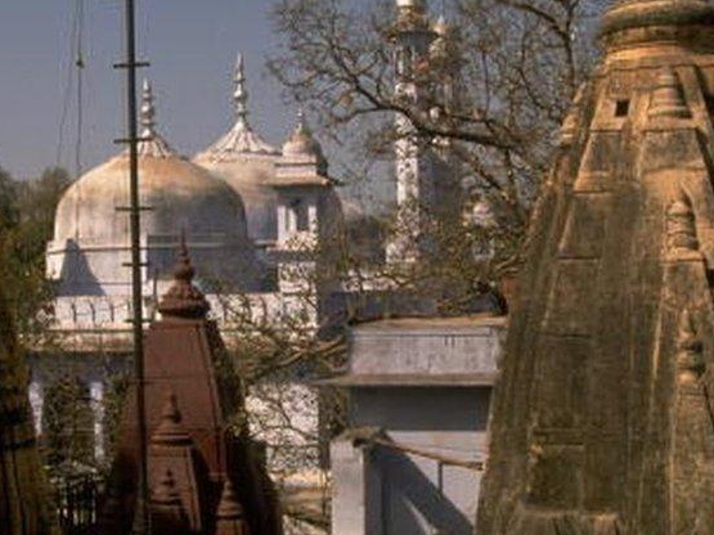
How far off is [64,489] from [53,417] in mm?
7975

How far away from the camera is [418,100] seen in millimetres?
18046

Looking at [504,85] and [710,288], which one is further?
[504,85]

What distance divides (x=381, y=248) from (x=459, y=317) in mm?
2960

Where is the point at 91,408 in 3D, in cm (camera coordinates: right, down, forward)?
(-447, 238, 2068)

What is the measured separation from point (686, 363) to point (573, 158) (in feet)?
4.43

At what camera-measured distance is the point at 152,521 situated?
38.3ft

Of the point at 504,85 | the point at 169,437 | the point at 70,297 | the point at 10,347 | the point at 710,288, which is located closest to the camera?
the point at 710,288

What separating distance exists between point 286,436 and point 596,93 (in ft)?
42.9

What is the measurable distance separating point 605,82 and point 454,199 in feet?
41.0

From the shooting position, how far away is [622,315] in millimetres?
5905

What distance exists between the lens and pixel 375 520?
44.5 feet

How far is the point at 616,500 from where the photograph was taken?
5.73 meters

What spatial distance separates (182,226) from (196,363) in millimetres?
21028

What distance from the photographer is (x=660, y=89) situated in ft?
20.4

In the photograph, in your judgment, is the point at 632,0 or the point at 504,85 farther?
the point at 504,85

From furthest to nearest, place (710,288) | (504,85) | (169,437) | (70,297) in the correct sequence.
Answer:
(70,297)
(504,85)
(169,437)
(710,288)

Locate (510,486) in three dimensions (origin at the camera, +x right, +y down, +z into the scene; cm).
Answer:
(74, 106, 605)

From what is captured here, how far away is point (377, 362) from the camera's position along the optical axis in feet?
44.8

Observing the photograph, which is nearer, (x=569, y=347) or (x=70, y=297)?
(x=569, y=347)

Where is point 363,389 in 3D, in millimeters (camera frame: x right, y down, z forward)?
(69, 1340, 13696)

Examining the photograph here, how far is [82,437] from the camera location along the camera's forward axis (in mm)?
19889

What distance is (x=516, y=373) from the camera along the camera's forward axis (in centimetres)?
628
